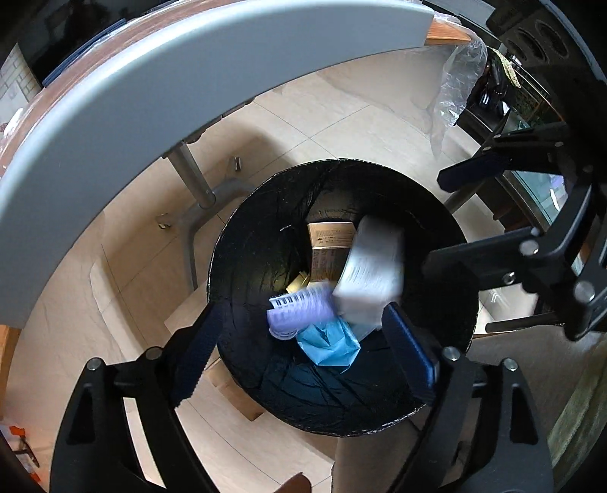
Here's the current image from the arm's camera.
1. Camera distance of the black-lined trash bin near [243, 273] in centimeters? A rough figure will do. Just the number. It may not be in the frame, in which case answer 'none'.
21
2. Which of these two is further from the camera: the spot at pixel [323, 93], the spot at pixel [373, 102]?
spot at pixel [323, 93]
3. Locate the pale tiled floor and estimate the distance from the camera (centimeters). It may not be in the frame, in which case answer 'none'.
[342, 114], 116 cm
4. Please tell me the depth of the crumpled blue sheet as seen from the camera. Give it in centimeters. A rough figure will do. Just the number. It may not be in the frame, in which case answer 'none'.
27
